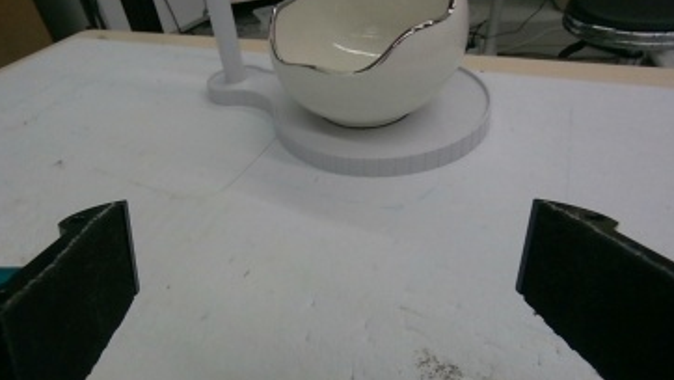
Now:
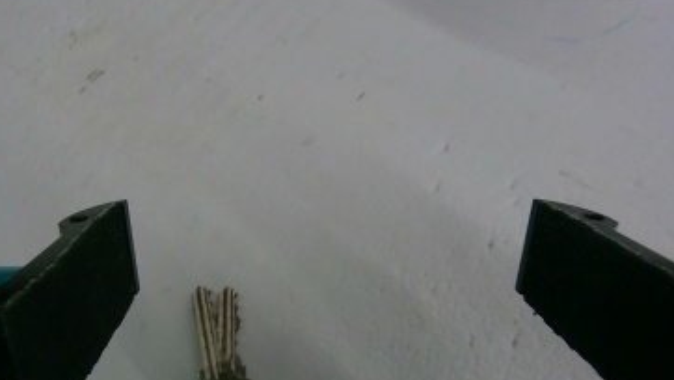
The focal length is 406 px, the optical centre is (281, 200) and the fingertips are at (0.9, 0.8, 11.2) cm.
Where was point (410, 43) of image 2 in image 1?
[283, 227]
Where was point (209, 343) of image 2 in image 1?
out of view
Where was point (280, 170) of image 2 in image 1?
[181, 344]
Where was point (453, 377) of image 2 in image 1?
out of view
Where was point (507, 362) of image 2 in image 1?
out of view
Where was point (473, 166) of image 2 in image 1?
[334, 315]
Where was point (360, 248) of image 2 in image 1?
out of view
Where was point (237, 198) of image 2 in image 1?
[146, 374]
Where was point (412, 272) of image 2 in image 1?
out of view
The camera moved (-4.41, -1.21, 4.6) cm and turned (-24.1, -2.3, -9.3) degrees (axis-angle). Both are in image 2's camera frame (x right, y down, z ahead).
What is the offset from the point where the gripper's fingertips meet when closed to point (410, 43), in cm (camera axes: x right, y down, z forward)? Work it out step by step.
In image 1: (283, 227)
Lens distortion: small
Corrected for the turn = (283, 227) rotated by (24.1, 2.3, 9.3) degrees = (310, 52)
Parallax in x = 310 - 410 = -100 px
Pixels from centre = 310 - 281 = 29 px
Depth = (focal length · move right - pixels from centre · move ahead) / parallax = (406 · (-4.41) - 29 · 4.6) / (-100) = (-1790.46 - 133.4) / (-100) = -1923.86 / (-100) = 19.2 cm
Right of the camera = (x - centre x) · depth / focal length = (410 - 281) · 19.2 / 406 = 6.1 cm
Down from the camera = (y - centre y) · depth / focal length = (43 - 200) · 19.2 / 406 = -7.4 cm
From the fingertips = (right, down, depth) - fingertips = (6.1, -7.4, 19.2) - (0.9, 0.8, 11.2) = (5.2, -8.2, 8.0) cm
Would the fingertips close on that exact spot? no
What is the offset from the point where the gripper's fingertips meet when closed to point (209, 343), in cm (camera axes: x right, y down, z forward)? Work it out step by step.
In image 1: out of view, so can't triangulate
Depth by eye ≈ 13.4 cm
Right of the camera = (x - centre x) · depth / focal length = (209 - 281) · 13.4 / 406 = -2.4 cm
Down from the camera = (y - centre y) · depth / focal length = (343 - 200) · 13.4 / 406 = 4.7 cm
From the fingertips = (right, down, depth) - fingertips = (-2.4, 4.7, 13.4) - (0.9, 0.8, 11.2) = (-3.3, 3.9, 2.2) cm
Would the fingertips close on that exact spot? no
